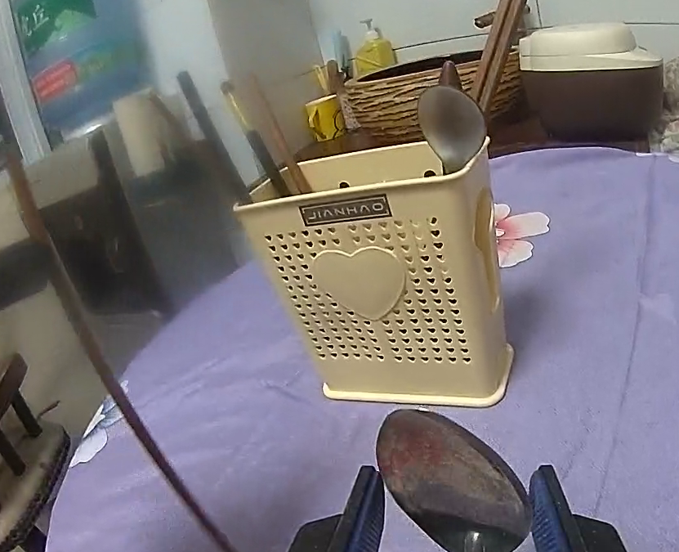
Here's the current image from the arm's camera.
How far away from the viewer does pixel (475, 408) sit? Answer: 29.8 centimeters
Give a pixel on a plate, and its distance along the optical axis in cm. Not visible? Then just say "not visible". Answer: not visible
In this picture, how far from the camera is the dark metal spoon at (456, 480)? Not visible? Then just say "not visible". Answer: 11.2 centimeters
